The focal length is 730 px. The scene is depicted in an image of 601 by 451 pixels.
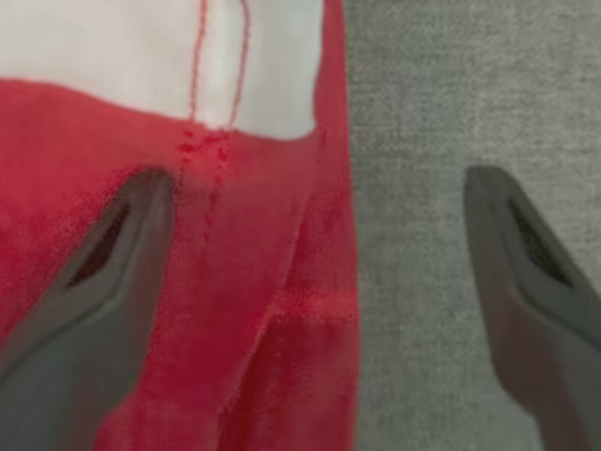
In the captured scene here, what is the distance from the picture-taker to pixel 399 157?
11.8cm

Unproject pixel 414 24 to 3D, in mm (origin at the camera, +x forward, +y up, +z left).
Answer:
(114, 32, -18)

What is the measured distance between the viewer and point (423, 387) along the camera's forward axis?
0.420ft

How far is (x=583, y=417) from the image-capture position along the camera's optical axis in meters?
0.074

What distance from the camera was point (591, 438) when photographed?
0.073 metres

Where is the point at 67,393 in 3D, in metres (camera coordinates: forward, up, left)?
(0.074, -0.016, 0.023)

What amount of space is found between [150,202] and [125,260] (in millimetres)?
10

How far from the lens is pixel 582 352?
0.079 meters

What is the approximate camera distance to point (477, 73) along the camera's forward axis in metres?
0.116

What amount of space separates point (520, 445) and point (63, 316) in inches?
3.44

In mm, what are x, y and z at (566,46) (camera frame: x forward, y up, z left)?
(116, 29, -43)

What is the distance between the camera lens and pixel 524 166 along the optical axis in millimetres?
120

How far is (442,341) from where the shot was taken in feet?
0.414

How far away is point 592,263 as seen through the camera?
4.91 inches
